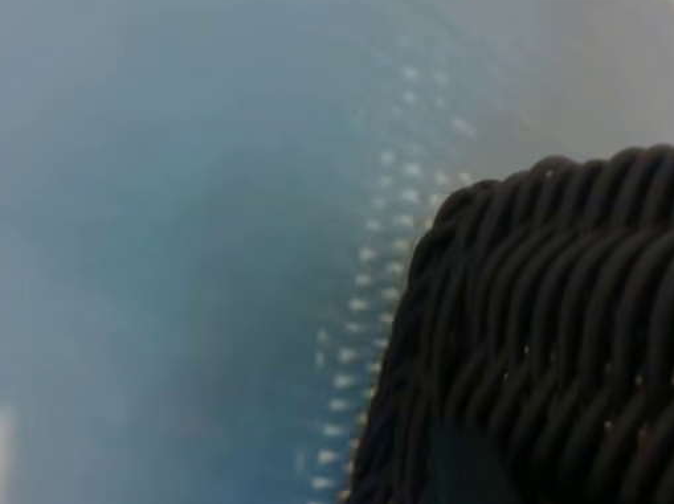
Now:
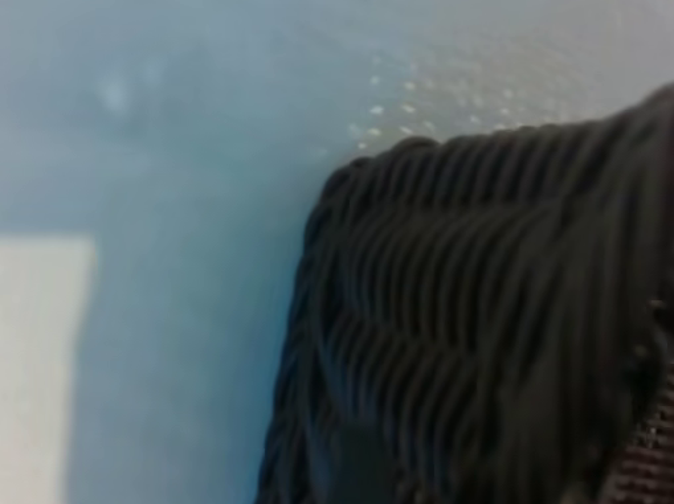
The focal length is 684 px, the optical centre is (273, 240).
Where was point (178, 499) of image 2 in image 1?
out of view
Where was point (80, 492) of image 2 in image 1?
out of view
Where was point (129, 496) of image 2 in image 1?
out of view
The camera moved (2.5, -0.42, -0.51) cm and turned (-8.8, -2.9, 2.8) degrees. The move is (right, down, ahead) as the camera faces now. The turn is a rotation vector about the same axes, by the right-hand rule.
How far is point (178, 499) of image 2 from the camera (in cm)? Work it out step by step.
Same point in image 1: out of view, so can't triangulate
Estimated depth ≈ 18.4 cm
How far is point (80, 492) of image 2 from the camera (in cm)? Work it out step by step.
Same point in image 1: out of view, so can't triangulate
Estimated depth ≈ 16.8 cm
